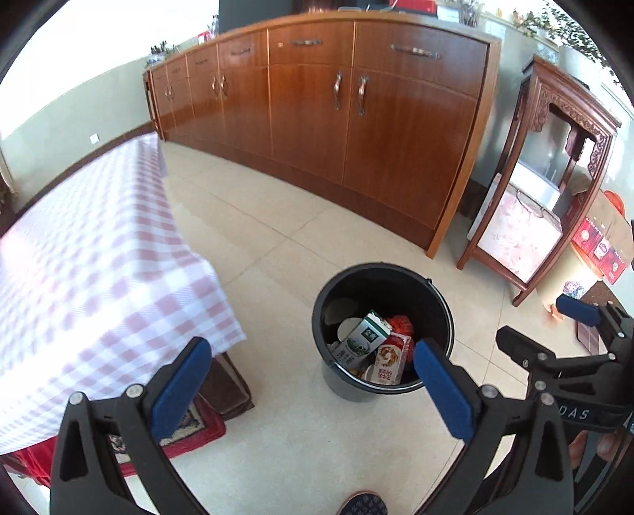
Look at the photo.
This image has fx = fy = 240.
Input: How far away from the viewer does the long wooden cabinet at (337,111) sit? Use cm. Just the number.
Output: 68.4
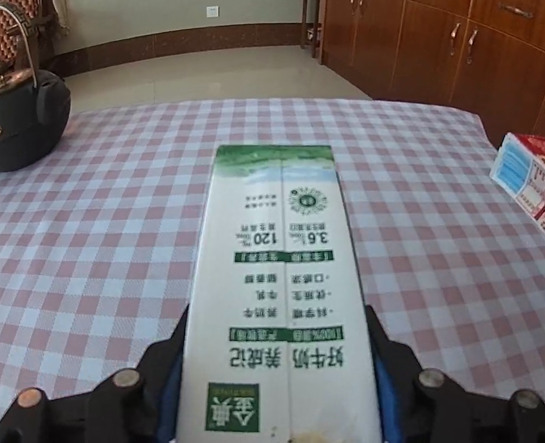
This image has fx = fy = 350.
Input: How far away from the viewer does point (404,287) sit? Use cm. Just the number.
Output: 20.3
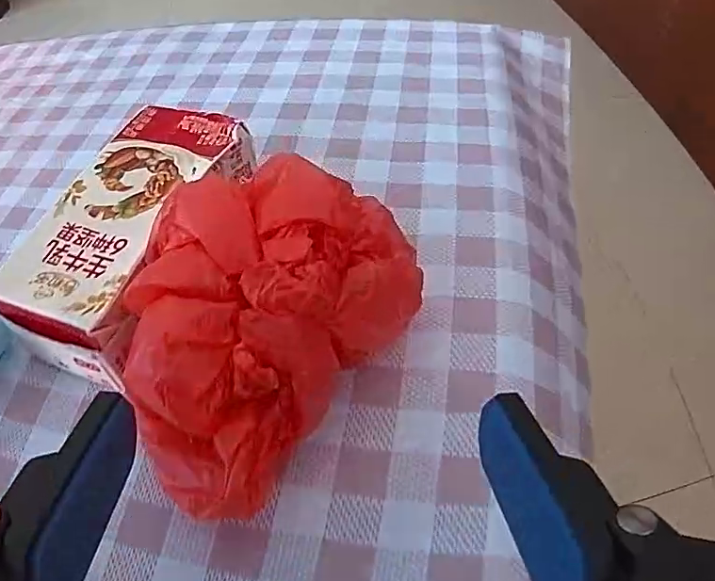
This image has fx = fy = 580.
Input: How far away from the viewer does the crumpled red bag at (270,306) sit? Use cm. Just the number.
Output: 13.9
